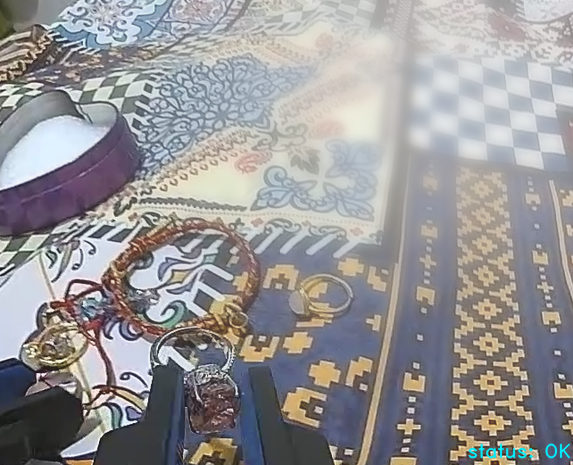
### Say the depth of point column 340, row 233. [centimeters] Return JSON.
{"value_cm": 21.5}

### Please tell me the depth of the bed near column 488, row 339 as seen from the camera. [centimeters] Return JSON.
{"value_cm": 17.8}

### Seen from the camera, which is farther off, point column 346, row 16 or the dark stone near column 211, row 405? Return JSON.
{"value": "point column 346, row 16"}

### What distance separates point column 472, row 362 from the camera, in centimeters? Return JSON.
{"value_cm": 17.0}

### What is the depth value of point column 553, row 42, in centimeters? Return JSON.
{"value_cm": 48.9}

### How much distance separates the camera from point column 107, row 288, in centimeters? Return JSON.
{"value_cm": 20.9}

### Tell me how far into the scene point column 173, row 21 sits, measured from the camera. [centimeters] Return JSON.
{"value_cm": 56.9}

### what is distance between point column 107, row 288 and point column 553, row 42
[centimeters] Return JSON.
{"value_cm": 49.3}

